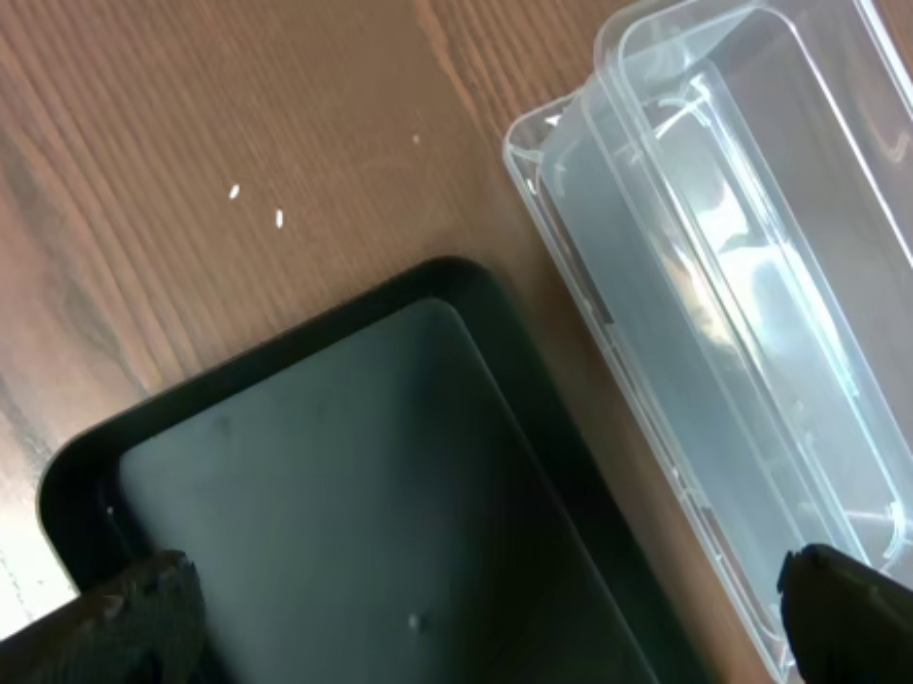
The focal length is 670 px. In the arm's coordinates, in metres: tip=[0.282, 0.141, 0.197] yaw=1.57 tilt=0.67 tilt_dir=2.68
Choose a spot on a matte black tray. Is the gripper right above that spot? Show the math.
Matte black tray: pixel (361, 470)
Going straight down, the gripper lands at: (326, 485)
Error right in the image ≈ 0.014 m
Error up in the image ≈ 0.006 m
Image right, in the arm's axes = (cos(yaw), sin(yaw)) = (cos(1.57), sin(1.57)) = (0.001, 1.000)
Image up, in the arm's axes = (-sin(yaw), cos(yaw)) = (-1.000, 0.001)
Move = error right × image right + error up × image up = 0.014 × (0.001, 1.000) + 0.006 × (-1.000, 0.001) = (-0.006, 0.014) m
Goal = tip + move = (0.282, 0.141) + (-0.006, 0.014) = (0.276, 0.155) m
Length of the move = √((-0.006)² + 0.014²) = 0.015 m
Lined up (within 0.02 m)? 0.015 < 0.02, so yes
